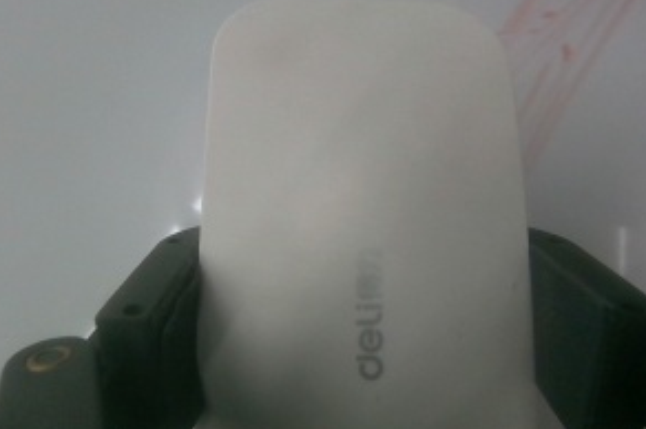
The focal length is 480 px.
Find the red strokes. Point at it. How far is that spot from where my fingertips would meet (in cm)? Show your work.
Where the fingertips would meet: at (355, 262), depth ≈ 11.4 cm
Red strokes: at (563, 54), depth ≈ 12.8 cm
Ahead = object depth − fingertip depth = 12.8 − 11.4 = 1.4 cm
Right of the fingertips ≈ 5.7 cm
Down from the fingertips ≈ -5.5 cm
Distance = √(ahead² + right² + down²) = √(1.4² + 5.7² + (-5.5)²) = 8.0 cm
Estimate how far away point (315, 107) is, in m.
0.090
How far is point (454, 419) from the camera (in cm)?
7.7
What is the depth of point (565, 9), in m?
0.130
